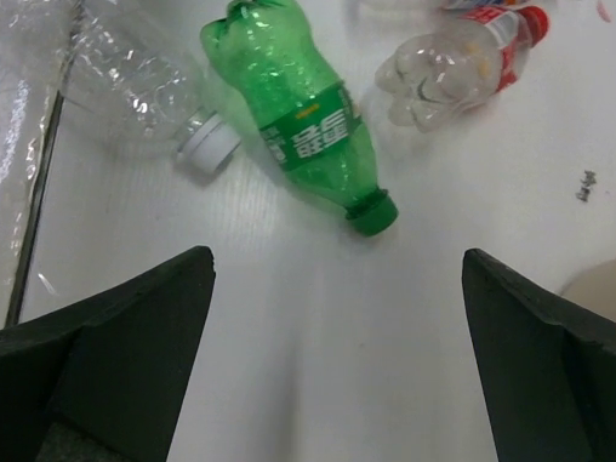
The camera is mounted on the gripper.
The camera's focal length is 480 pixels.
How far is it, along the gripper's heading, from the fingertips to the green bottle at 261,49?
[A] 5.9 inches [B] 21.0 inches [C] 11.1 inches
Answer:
A
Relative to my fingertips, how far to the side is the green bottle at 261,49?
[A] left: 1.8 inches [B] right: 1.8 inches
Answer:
A
